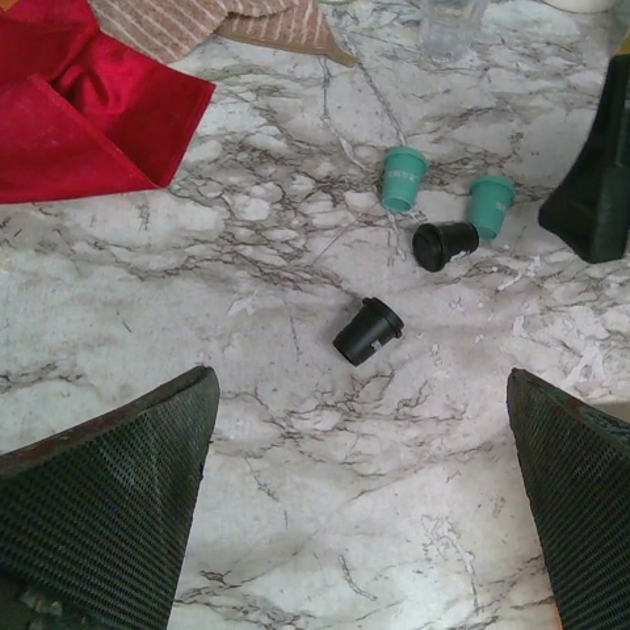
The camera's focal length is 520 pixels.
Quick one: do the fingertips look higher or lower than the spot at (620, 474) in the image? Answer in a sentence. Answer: In the image, the fingertips appear higher than the spot at (620, 474).
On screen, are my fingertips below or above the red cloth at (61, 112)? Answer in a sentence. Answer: The fingertips appear below the red cloth at (61, 112) in the image.
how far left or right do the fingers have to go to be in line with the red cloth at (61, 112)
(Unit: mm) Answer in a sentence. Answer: I need to move sideways to line up with the red cloth at (61, 112), and the move is 209 mm left.
